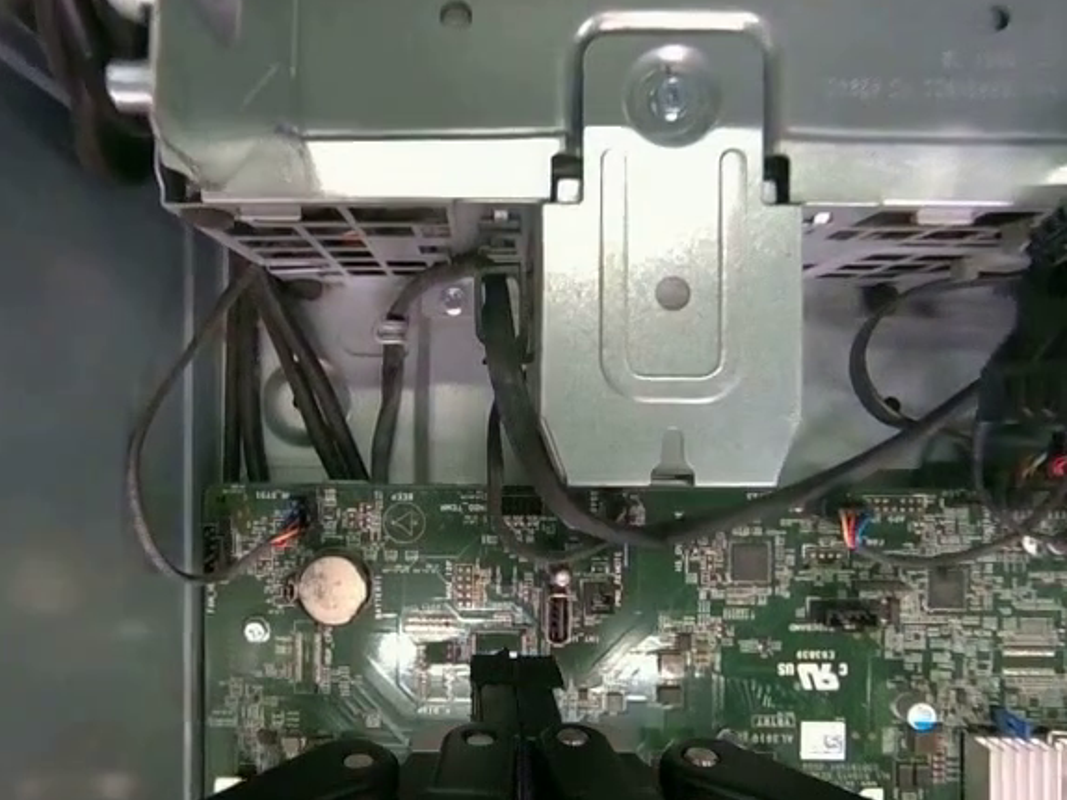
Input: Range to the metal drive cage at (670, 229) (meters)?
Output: It's about 0.138 meters away.
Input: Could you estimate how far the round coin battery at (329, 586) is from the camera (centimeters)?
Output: Somewhere near 21.7 centimeters.
